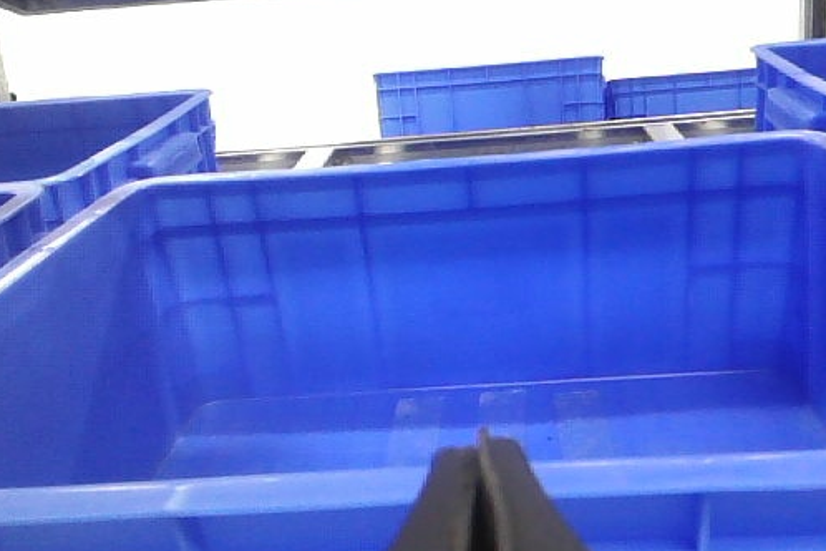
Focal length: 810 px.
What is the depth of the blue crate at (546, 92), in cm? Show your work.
Actual size ~ 42.7 cm
Edge pixels: (379, 106), (602, 88)
Apparent size = sqrt((602 - 379)**2 + (106 - 88)**2) = 224 px
Distance = focal length * actual size / apparent size = 810 * 42.7 / 224 = 154.4 cm
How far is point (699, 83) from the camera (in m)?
1.89
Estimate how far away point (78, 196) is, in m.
0.55
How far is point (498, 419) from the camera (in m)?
0.52
